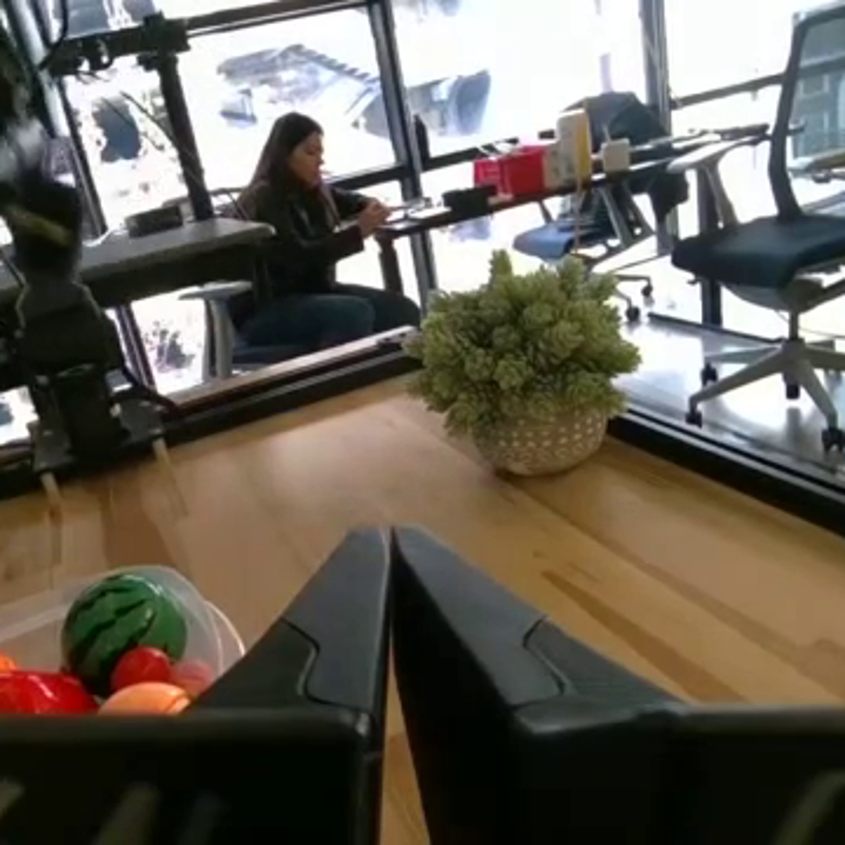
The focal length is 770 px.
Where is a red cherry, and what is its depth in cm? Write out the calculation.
Position in the image: (144, 667)
Endpoints: (113, 671), (169, 661)
Apparent size = √((169 − 113)² + (671 − 661)²) = 57 px
Actual size ≈ 2.5 cm
Depth = focal length × actual size ÷ apparent size = 770 × 2.5 ÷ 57 = 33.8 cm
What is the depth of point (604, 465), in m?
0.526
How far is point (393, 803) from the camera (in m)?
0.302
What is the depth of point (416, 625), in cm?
8.5
